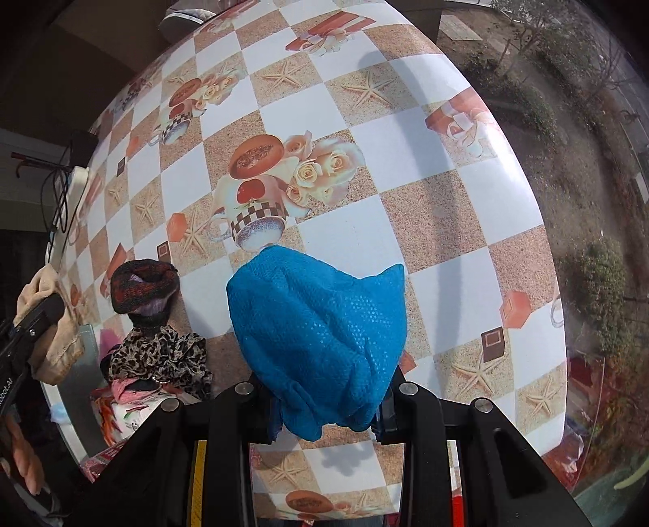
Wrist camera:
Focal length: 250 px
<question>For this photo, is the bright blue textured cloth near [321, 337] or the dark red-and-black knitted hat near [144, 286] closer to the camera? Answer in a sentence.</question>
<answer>When the bright blue textured cloth near [321, 337] and the dark red-and-black knitted hat near [144, 286] are compared by distance to the camera, the closer is the bright blue textured cloth.</answer>
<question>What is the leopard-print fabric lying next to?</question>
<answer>A dark patterned knitted item</answer>
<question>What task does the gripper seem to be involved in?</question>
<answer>It seems to be handling pieces of cloth at a table, perhaps sorting or folding them.</answer>
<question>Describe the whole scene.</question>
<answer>A black gripper reaches over a table covered with a checkered cloth printed with starfish, roses and cups, and a bright blue cloth sits between its jaws. To the left is a pile of mixed fabrics, including a leopard-print piece. Bare ground and plants can be seen beyond the table on the right.</answer>
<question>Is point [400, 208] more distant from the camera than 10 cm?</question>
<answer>yes</answer>
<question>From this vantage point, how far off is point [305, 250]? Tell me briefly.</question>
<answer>From the lens, point [305, 250] is about 18.9 cm away.</answer>
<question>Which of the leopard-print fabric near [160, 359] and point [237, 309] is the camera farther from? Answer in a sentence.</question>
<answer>Comparing point [237, 309] and the leopard-print fabric near [160, 359], the more distant object is the leopard-print fabric near [160, 359].</answer>
